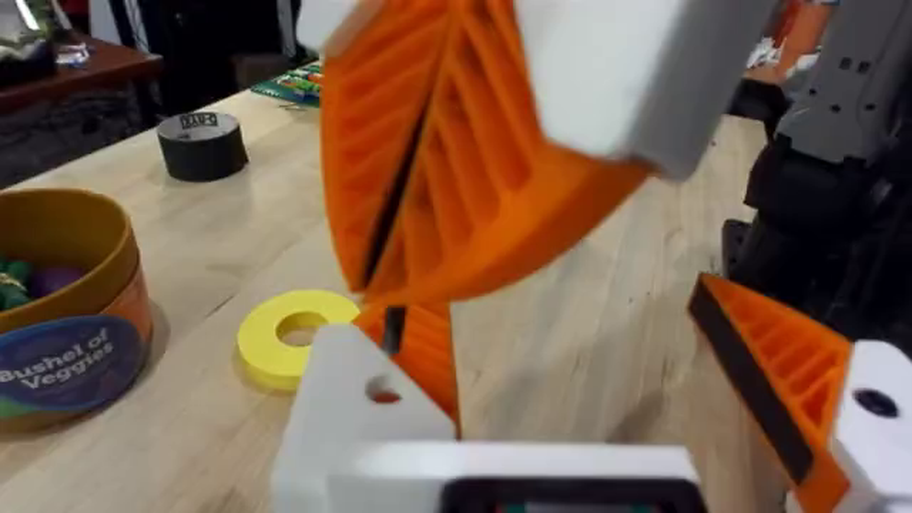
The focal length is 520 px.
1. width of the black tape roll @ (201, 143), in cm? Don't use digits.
eight centimetres
